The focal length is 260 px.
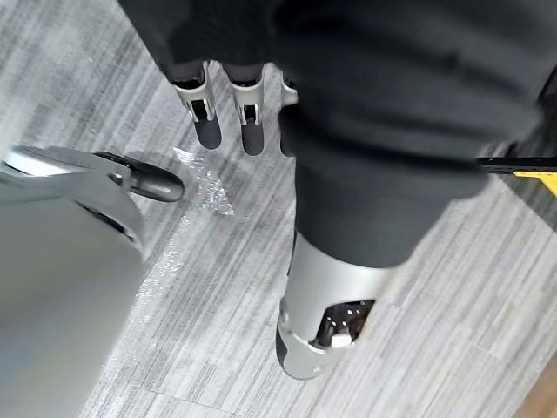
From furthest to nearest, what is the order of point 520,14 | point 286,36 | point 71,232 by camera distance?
1. point 71,232
2. point 286,36
3. point 520,14

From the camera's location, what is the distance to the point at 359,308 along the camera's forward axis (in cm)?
11.5

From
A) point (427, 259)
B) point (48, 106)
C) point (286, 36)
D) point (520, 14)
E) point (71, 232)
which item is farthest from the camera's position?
point (427, 259)

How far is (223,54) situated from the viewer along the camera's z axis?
0.089 meters

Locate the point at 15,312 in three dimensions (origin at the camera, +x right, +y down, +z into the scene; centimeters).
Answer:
(-14.9, 5.3, 14.3)

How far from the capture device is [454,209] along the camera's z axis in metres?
0.719

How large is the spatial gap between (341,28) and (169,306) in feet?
2.292

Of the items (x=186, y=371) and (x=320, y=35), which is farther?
(x=186, y=371)

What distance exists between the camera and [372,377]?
759 millimetres

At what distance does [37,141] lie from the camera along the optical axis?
0.531 metres

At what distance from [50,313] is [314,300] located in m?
0.169

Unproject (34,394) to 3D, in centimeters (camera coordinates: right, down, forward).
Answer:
(-14.6, 10.4, 14.9)

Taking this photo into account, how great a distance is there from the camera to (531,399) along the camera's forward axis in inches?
37.99

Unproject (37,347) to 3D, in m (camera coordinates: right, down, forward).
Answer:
(-0.146, 0.077, 0.153)

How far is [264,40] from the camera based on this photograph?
0.076 metres

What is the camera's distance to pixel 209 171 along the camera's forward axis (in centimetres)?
59.9

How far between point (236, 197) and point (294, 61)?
1.852 ft

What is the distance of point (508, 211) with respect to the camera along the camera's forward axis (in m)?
0.768

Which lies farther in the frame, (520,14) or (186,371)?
(186,371)

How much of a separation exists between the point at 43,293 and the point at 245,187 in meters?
0.477

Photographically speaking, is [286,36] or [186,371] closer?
[286,36]

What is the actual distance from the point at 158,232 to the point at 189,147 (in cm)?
20.4

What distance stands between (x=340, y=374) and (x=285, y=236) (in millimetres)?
407
